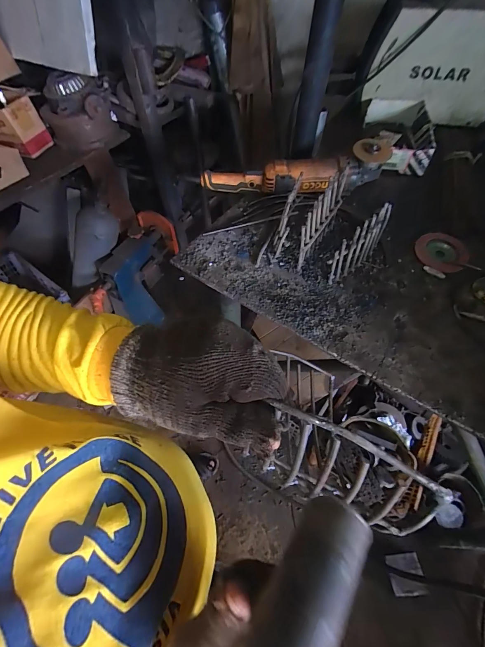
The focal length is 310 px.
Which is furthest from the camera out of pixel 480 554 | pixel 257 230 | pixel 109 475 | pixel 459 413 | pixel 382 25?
pixel 480 554

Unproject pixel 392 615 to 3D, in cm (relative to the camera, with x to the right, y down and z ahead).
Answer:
(43.7, 84.9, 89.6)

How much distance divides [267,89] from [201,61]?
37.4 centimetres

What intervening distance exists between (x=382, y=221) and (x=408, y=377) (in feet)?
0.885

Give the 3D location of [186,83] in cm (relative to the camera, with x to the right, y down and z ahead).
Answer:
(-21.6, -91.9, 118.3)

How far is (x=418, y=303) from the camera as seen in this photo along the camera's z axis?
0.516m

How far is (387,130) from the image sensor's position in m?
0.791

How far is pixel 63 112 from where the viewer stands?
964 mm

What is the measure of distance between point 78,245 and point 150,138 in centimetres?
48.4

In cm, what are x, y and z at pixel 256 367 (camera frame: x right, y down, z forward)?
(0.9, 3.0, 20.5)

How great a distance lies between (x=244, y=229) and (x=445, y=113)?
0.635 meters

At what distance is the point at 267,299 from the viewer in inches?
20.20

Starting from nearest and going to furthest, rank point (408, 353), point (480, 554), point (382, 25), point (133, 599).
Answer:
point (133, 599) → point (408, 353) → point (382, 25) → point (480, 554)

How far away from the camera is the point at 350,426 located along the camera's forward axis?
1090 mm

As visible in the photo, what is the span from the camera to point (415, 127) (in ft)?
2.500

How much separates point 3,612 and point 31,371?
16.5cm

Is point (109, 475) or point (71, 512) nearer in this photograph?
point (71, 512)

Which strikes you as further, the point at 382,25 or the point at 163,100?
the point at 163,100

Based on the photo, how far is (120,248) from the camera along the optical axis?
126.2cm

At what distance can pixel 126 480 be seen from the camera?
0.248m

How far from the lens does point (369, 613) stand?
2.994ft

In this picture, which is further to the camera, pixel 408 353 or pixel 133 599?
pixel 408 353

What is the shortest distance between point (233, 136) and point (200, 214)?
16.42 inches
